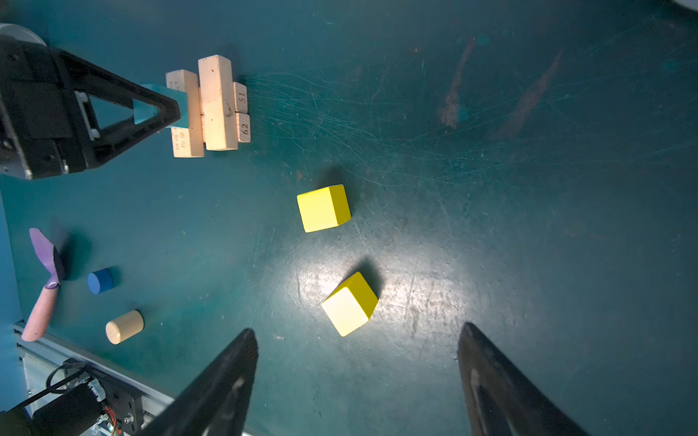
Prompt: For a time-of-flight sensor at the lens, would the yellow cube at pixel x=350, y=303 or the tan cylinder at pixel x=122, y=327 return its echo earlier? Answer the yellow cube at pixel x=350, y=303 or the tan cylinder at pixel x=122, y=327.
Response: the yellow cube

Prompt: To keep a tool well away from the tan cylinder at pixel x=122, y=327, on which side of the yellow cube at pixel x=350, y=303 should it wait, left or right in the image?
Response: right

Prompt: If grasping right here misses the tan cylinder at pixel x=122, y=327, was the gripper too far to the right or left in the camera view?
Response: right

Prompt: To guide a person at the camera from the yellow cube at pixel x=350, y=303 to the blue cylinder at pixel x=100, y=282, do I say go right or left?
Response: left

